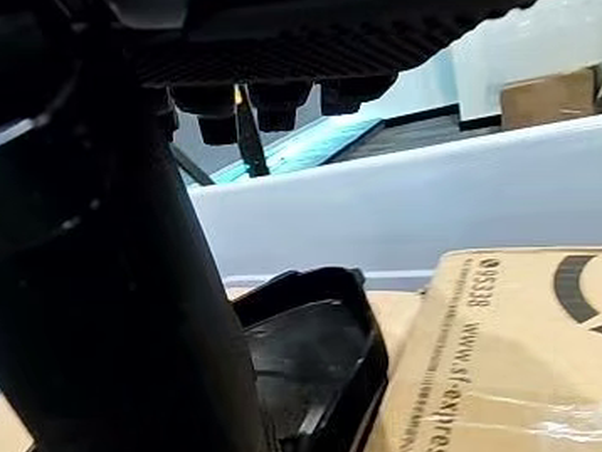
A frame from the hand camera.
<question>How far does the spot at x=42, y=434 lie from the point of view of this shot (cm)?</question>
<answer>Around 5.8 cm</answer>
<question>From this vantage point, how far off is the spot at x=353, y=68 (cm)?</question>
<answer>Around 7.5 cm</answer>
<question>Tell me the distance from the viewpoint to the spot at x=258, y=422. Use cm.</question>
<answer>Around 7.0 cm</answer>
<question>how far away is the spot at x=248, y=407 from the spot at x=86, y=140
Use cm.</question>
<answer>Around 4.1 cm</answer>
